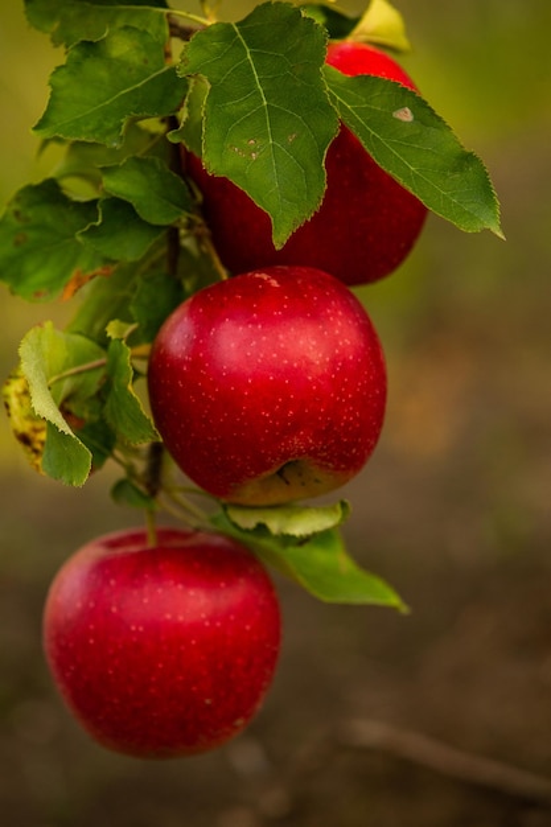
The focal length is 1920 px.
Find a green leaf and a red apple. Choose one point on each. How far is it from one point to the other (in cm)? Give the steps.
Green leaf: pixel (316, 566), depth ≈ 65.2 cm
Red apple: pixel (345, 212), depth ≈ 57.0 cm
Gap in the image plane ≈ 11.2 cm
Depth gap = 65.2 - 57.0 = 8.2 cm
Total distance = √(gap in the image plane² + depth gap²) = √(11.2² + 8.2²) = 13.9 cm
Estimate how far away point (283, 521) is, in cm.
57.4
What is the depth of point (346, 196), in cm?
56.8
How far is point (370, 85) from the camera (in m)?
0.525
